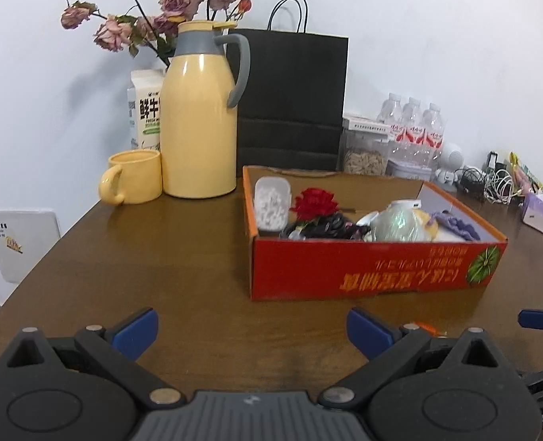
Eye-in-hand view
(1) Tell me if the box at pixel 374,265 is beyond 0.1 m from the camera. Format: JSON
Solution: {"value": true}
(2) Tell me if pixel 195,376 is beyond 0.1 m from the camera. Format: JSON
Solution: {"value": true}
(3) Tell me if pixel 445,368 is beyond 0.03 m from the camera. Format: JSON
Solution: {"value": true}
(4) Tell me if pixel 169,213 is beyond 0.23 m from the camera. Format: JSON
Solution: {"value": true}
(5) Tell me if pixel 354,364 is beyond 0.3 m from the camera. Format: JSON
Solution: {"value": false}
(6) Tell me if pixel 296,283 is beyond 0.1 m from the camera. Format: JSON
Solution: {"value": true}
